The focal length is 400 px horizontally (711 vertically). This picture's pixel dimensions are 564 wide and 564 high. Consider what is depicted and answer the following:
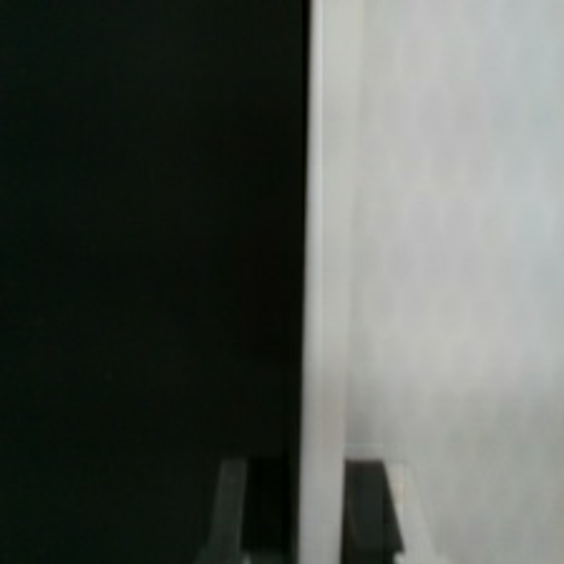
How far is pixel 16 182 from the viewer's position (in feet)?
0.382

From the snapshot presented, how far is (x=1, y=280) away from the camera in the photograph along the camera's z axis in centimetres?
12.1
